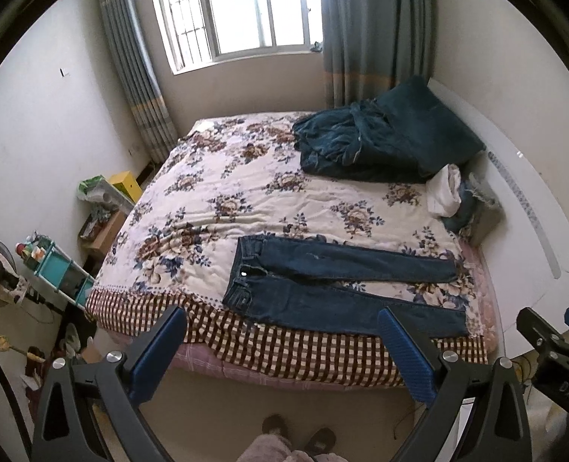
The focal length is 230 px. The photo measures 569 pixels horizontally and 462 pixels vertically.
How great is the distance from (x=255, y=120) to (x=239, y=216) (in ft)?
3.352

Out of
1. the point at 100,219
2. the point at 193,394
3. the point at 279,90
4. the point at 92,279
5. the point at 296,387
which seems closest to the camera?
the point at 296,387

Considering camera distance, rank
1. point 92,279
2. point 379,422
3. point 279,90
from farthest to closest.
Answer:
point 279,90, point 92,279, point 379,422

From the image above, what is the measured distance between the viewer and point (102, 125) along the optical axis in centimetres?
151.0

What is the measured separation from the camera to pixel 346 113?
1.274 m

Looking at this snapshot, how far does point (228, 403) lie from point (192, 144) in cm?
170.7

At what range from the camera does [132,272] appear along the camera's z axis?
0.875m

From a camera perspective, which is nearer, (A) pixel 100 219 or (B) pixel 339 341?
(B) pixel 339 341

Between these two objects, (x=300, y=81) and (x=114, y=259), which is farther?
(x=300, y=81)

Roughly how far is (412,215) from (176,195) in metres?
1.238

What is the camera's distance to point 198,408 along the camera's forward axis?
87.3cm

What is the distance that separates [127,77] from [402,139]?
2.426 meters

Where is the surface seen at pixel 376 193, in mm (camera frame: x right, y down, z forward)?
(454, -187, 1070)

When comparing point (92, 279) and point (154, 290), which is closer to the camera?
point (154, 290)

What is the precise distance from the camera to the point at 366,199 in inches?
41.49

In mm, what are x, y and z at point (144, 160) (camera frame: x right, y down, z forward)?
(-1621, -838, 2229)

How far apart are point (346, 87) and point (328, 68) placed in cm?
21.6

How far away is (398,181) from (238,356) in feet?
3.607

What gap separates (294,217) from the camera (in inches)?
39.82

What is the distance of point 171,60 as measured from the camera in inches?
61.65

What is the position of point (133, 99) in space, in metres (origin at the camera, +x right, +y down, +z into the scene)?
(-1.534, -1.366, 1.688)

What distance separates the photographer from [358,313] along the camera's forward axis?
0.714 meters

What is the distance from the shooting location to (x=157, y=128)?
1.996 metres
